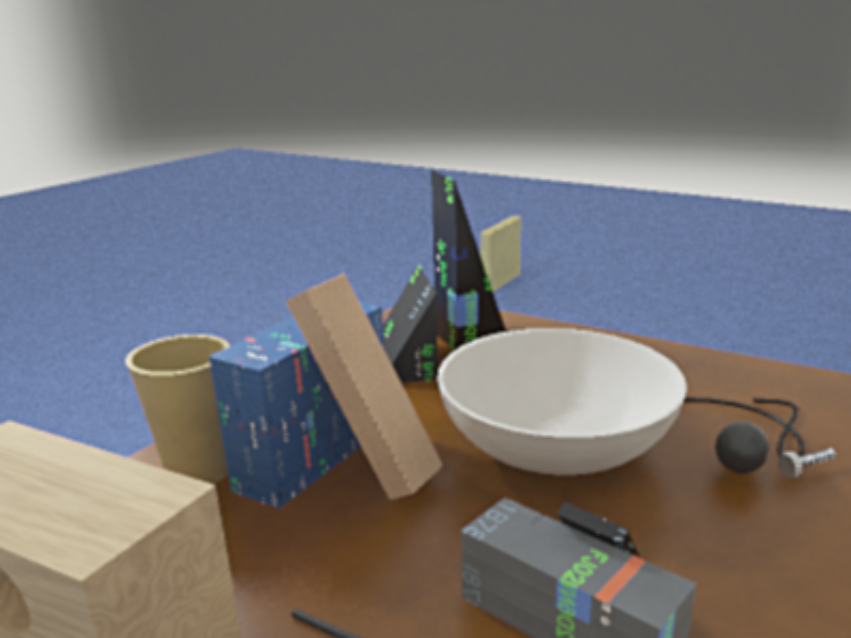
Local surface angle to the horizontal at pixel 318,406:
90°
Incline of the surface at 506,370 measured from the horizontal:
57°
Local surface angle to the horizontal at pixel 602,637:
90°
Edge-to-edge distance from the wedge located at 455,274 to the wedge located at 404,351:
0.024 meters
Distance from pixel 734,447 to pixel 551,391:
0.175 meters
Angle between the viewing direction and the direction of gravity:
69°
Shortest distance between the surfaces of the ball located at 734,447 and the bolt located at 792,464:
0.011 meters
